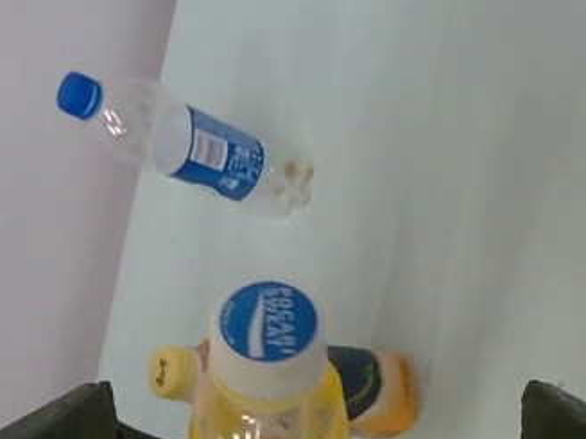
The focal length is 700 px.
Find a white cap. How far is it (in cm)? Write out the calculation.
Location: (267, 346)
Endpoints: (268, 282), (268, 400)
Size in the image = 400 - 282 = 118 px
True size ~ 3.1 cm
Depth = focal length * true size / size in the image = 700 * 3.1 / 118 = 18.4 cm
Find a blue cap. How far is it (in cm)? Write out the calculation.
Location: (81, 92)
Endpoints: (59, 85), (99, 105)
Size in the image = sqrt((99 - 59)**2 + (105 - 85)**2) = 45 px
True size ~ 3.1 cm
Depth = focal length * true size / size in the image = 700 * 3.1 / 45 = 48.2 cm
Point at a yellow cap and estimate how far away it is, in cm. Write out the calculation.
Location: (172, 373)
Endpoints: (172, 346), (172, 398)
Size in the image = 398 - 346 = 52 px
True size ~ 2.9 cm
Depth = focal length * true size / size in the image = 700 * 2.9 / 52 = 39.0 cm
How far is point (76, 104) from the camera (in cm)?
49.6
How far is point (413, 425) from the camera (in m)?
0.534
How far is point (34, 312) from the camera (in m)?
0.855
